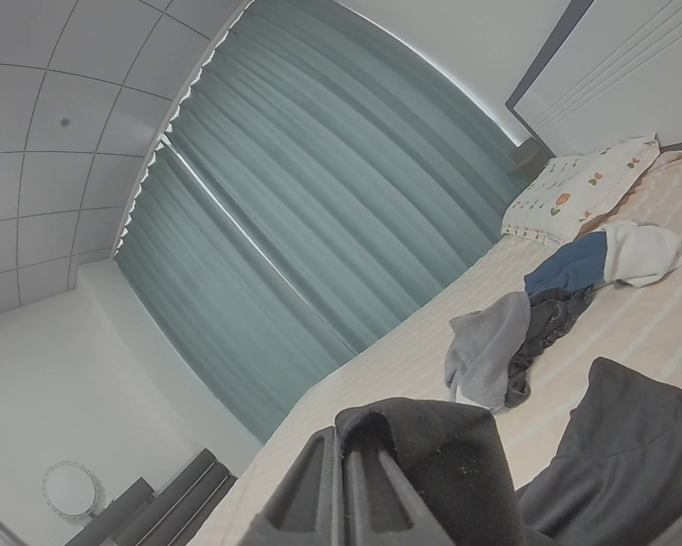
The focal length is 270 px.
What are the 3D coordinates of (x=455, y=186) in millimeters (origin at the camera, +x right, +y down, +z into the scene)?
(675, -513, 1487)

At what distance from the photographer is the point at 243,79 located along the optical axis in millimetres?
1706

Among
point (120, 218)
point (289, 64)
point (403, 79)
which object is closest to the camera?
point (403, 79)

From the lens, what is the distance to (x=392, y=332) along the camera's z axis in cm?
139.8

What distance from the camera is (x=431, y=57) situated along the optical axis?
127.9 centimetres

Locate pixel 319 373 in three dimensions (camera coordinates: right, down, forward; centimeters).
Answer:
(-17.1, 79.7, 203.6)

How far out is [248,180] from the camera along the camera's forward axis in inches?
73.52

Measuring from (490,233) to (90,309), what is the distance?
12.198 feet

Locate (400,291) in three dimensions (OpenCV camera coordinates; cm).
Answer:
(38.5, 11.7, 170.8)

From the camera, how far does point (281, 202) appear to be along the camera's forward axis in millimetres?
1825

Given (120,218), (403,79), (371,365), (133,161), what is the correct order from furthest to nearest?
(120,218) → (133,161) → (403,79) → (371,365)

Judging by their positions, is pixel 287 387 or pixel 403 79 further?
pixel 287 387

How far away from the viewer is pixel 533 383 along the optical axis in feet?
1.233

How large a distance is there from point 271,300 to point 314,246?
1.839 feet

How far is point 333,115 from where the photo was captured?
5.235ft

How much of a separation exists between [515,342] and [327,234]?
4.816 ft

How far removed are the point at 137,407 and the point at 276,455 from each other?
2.121 metres

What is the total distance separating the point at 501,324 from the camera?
43.6cm

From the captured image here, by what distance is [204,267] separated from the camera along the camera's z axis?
2.167 metres

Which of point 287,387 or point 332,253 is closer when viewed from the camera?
point 332,253

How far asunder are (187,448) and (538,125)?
3606 millimetres

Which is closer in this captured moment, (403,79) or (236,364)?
(403,79)

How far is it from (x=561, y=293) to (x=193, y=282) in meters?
2.544
